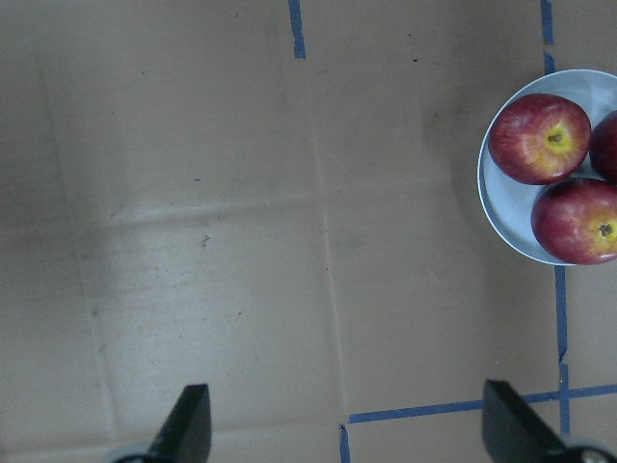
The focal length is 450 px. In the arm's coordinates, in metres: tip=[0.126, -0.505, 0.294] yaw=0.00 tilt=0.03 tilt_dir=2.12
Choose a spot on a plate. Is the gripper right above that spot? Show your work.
Plate: at (500, 207)
Going straight down, the gripper lands at: (327, 268)
Error right in the picture ≈ 0.172 m
Error up in the picture ≈ 0.058 m
Picture right, in the arm's axes = (cos(yaw), sin(yaw)) = (cos(0.00), sin(0.00)) = (1.000, 0.000)
Picture up, in the arm's axes = (-sin(yaw), cos(yaw)) = (0.000, 1.000)
Move = error right × picture right + error up × picture up = 0.172 × (1.000, 0.000) + 0.058 × (0.000, 1.000) = (0.172, 0.058) m
New position = tip + move = (0.126, -0.505) + (0.172, 0.058) = (0.298, -0.447) m
Length of the move = √(0.172² + 0.058²) = 0.182 m
Lined up (within 0.02 m)? 0.182 ≥ 0.02, so no
